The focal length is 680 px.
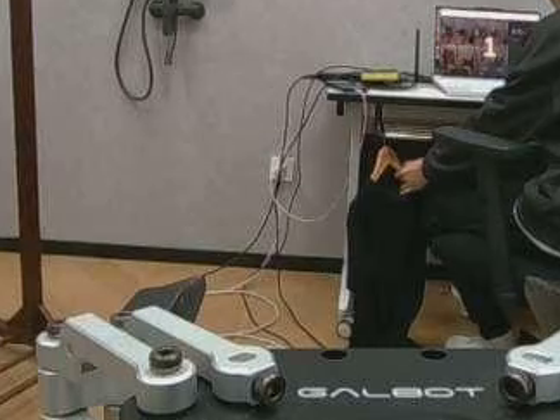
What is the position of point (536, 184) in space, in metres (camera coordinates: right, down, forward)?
(0.547, -0.055, 1.402)

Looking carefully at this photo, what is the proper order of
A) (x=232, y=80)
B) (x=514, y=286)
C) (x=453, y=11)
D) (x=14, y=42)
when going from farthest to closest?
(x=232, y=80), (x=453, y=11), (x=14, y=42), (x=514, y=286)

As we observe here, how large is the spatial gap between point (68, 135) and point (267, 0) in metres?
0.880

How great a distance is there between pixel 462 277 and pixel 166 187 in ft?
4.116

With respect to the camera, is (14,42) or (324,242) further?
(324,242)

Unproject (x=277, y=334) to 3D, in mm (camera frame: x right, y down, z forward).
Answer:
(-2, 364, 2068)

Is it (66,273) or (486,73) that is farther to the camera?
(66,273)

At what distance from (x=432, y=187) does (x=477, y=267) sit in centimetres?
27.0

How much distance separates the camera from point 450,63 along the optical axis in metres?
2.072

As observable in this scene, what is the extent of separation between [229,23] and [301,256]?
34.85 inches

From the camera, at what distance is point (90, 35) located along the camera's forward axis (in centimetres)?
240.4

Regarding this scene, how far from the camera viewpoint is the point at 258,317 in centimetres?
219.0

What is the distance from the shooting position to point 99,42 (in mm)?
2407

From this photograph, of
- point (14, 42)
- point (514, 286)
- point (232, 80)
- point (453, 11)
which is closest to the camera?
point (514, 286)

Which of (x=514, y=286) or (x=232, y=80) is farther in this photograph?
(x=232, y=80)

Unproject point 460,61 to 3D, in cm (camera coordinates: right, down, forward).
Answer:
(57.4, -47.1, 207.1)

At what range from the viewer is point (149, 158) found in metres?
2.508

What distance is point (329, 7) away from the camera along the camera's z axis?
7.475 feet

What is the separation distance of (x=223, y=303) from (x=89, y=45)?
1.027 metres

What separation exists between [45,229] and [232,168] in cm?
75.1

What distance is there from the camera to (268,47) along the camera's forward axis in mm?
2342

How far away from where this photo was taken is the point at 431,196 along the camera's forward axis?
1.742 metres

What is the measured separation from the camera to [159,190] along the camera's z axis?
253.9 cm
